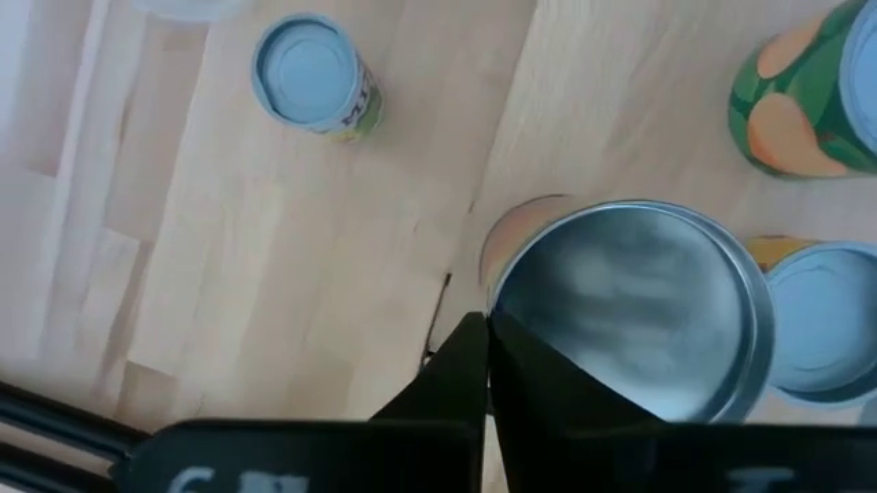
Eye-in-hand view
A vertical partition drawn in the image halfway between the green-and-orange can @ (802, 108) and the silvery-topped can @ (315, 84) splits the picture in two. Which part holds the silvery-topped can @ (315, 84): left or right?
left
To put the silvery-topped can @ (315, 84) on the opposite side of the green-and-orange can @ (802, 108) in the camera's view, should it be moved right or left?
right
